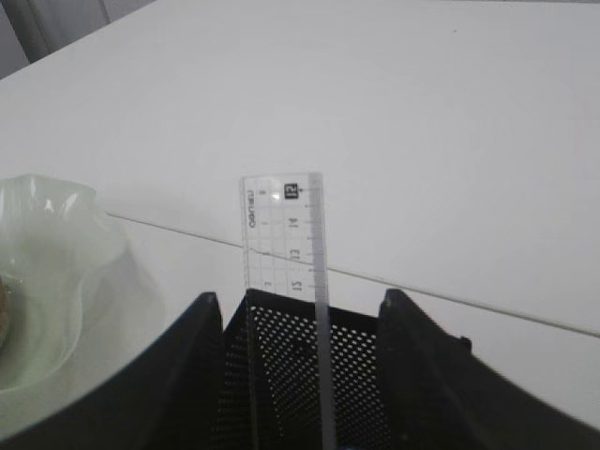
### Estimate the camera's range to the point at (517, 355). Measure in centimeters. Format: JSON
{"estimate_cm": 24.1}

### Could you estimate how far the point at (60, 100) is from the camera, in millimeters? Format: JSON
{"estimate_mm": 567}

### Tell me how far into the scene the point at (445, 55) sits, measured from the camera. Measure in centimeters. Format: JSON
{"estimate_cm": 54.3}

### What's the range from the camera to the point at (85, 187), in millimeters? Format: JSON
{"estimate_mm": 319}

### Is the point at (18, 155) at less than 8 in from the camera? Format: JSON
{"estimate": false}

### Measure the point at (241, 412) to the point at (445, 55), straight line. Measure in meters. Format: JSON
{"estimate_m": 0.496}

